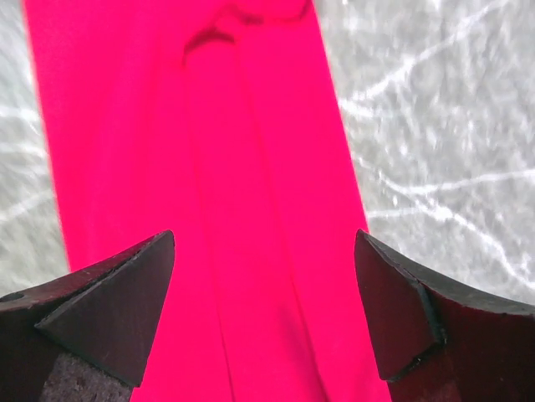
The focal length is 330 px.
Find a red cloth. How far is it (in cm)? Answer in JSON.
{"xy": [194, 123], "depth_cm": 28.2}
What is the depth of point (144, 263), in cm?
11.6
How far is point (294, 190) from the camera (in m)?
0.298
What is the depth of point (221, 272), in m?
0.284
